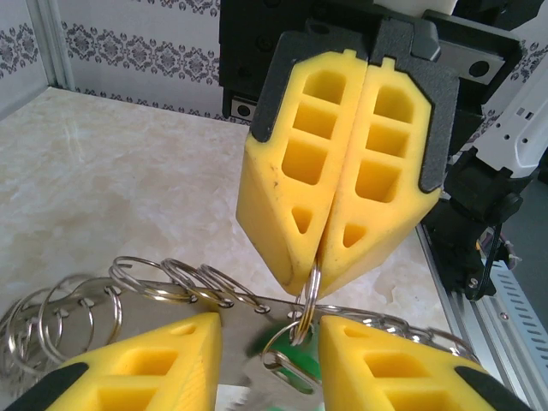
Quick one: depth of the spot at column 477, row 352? roughly 15.0 inches
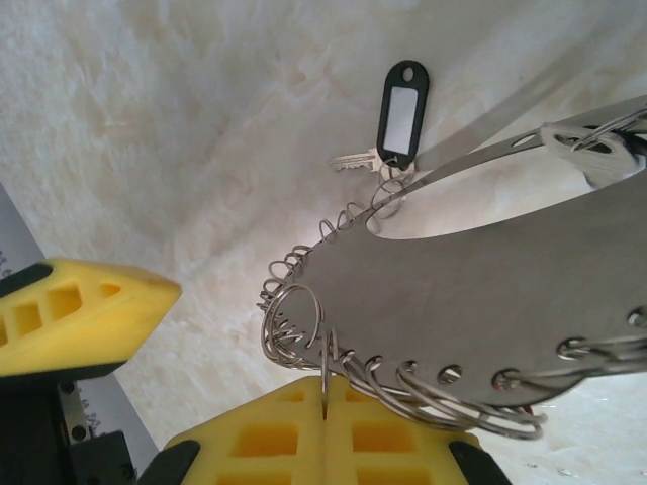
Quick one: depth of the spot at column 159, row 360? roughly 18.7 inches
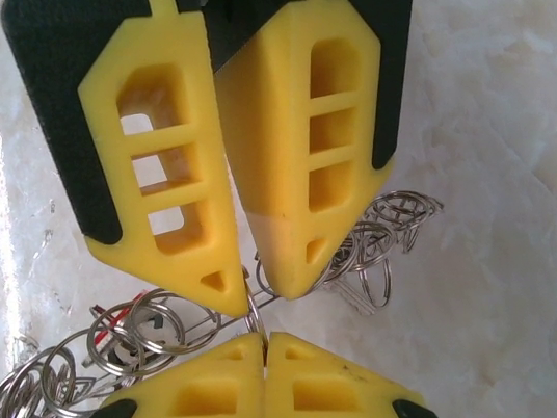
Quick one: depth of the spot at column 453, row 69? roughly 11.6 inches
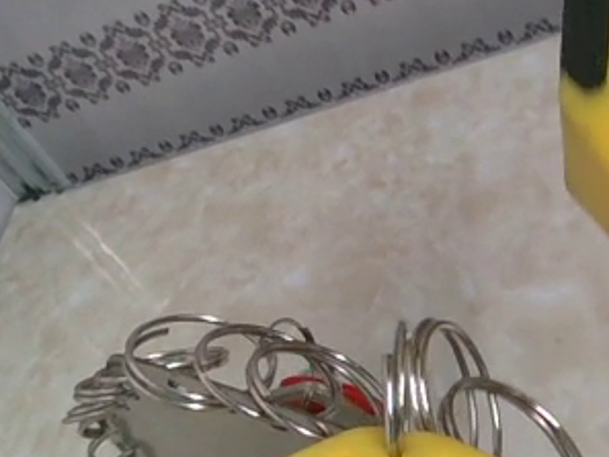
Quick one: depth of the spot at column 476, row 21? roughly 27.2 inches
